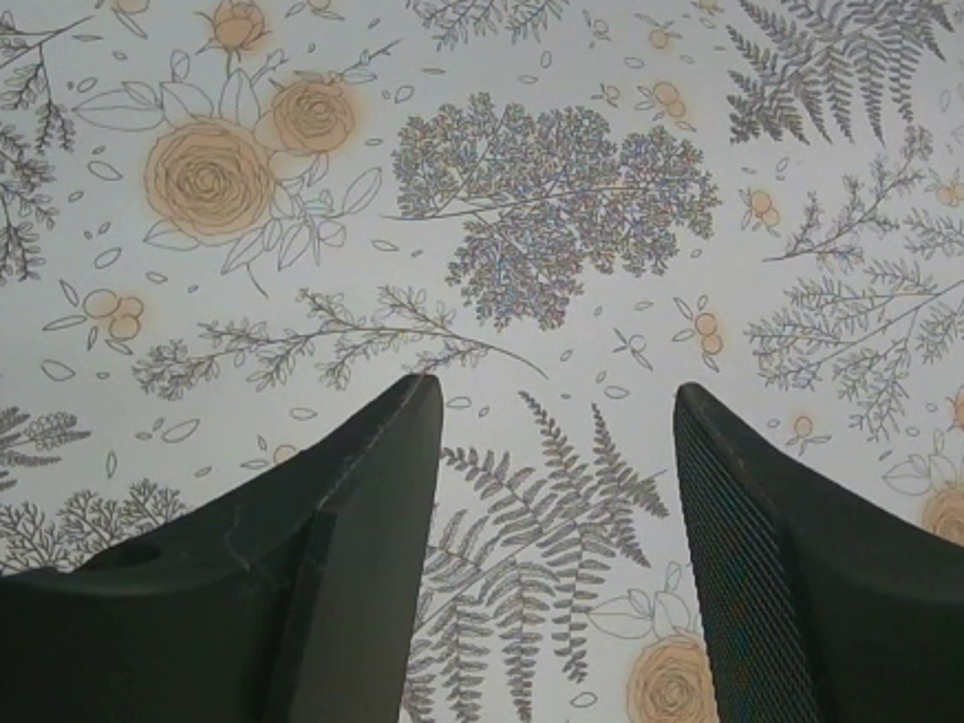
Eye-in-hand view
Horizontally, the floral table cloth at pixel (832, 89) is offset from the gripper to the right.
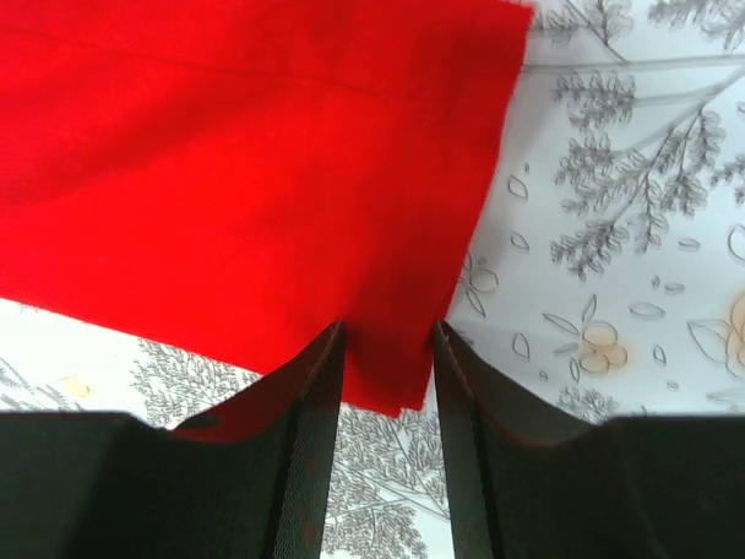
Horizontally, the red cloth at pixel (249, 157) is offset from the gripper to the left.
